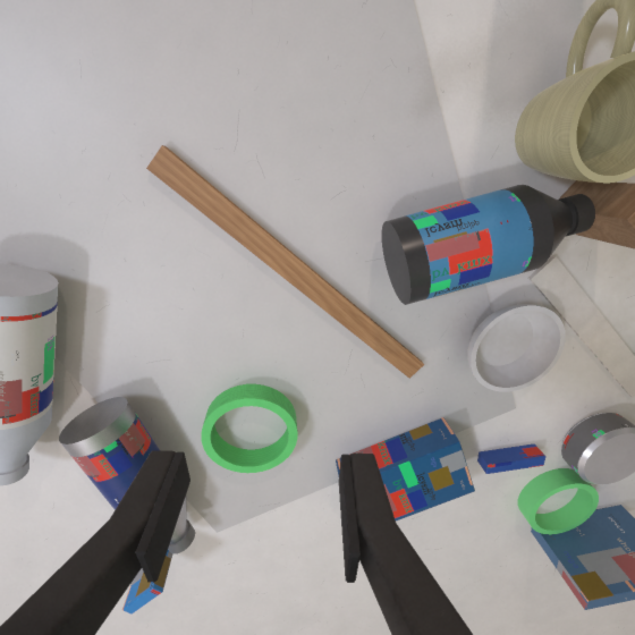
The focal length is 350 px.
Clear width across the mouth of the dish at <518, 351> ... 83 mm
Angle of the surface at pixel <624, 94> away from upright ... 5°
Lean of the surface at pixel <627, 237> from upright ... 0°
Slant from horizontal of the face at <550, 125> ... 87°
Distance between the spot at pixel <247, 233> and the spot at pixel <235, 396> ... 152 mm
